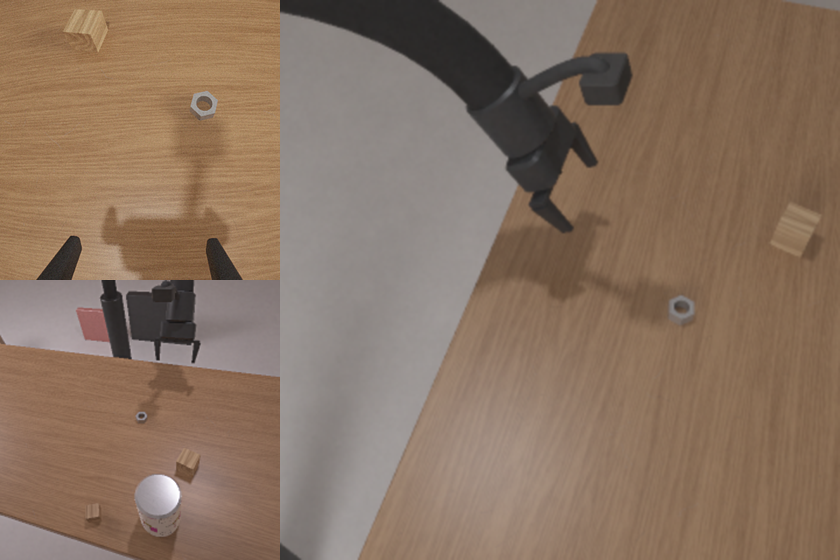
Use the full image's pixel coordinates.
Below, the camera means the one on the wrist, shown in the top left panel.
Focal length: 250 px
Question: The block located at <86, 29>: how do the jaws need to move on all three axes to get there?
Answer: Shift 7.2 cm to the left, 14.7 cm up and 16.3 cm forward.

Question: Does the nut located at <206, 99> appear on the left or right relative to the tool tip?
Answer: Going by the photo, right.

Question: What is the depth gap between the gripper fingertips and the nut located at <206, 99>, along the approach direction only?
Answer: Close to 14.0 cm.

